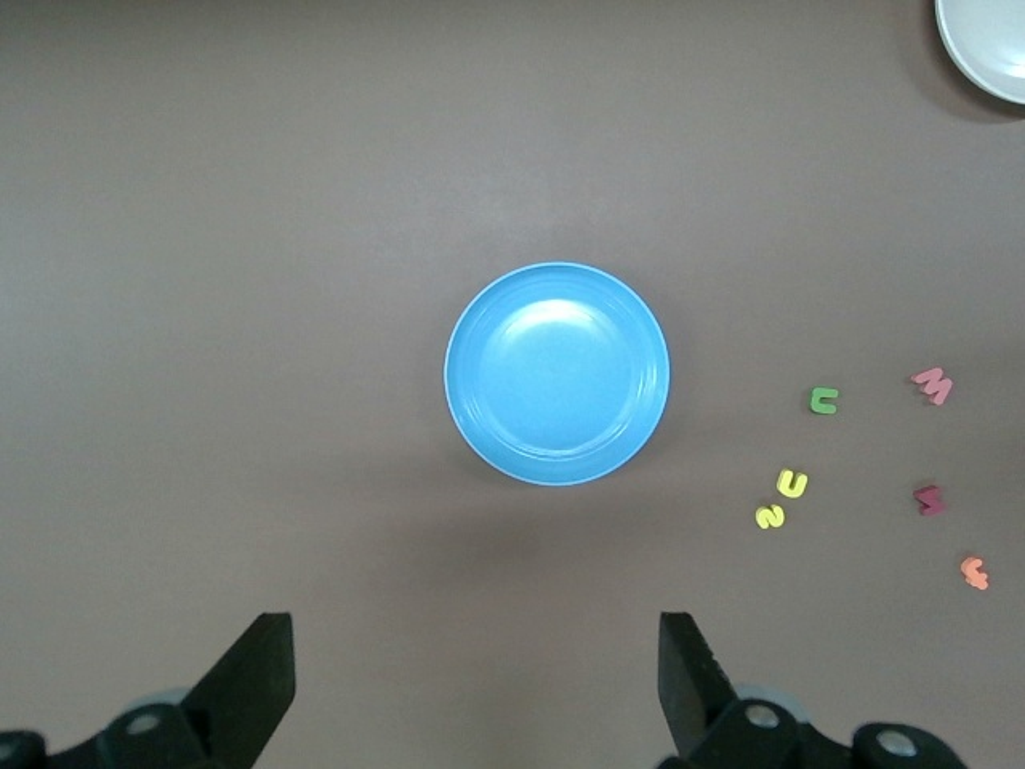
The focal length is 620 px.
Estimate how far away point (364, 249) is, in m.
0.559
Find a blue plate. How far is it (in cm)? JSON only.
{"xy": [556, 359], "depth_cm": 56.2}
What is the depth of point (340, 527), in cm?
59.0
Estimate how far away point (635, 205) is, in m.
0.553
